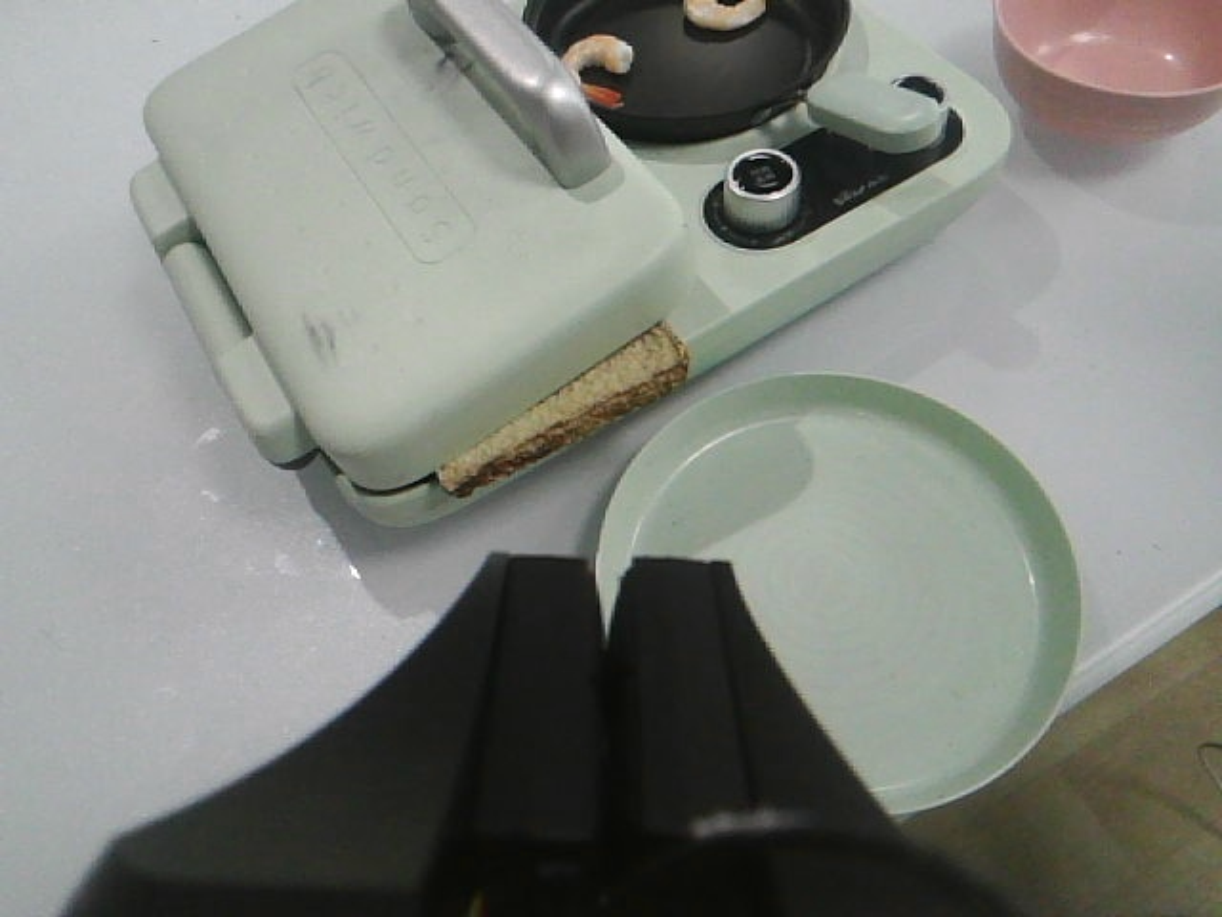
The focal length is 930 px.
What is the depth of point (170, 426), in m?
0.467
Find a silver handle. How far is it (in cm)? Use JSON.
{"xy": [520, 75], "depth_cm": 34.6}
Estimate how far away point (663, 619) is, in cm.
10.0
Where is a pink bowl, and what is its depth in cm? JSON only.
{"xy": [1096, 67], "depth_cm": 51.9}
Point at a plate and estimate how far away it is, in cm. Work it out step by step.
Pixel: (898, 549)
Opposite edges: (666, 427), (1059, 708)
Size in the image = √((1059 − 666)² + (708 − 427)²) = 483 px
True size ≈ 18.3 cm
Depth = focal length × true size ÷ size in the image = 930 × 18.3 ÷ 483 = 35.2 cm
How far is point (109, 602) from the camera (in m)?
0.416
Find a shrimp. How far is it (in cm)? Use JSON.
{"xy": [608, 52], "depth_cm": 49.2}
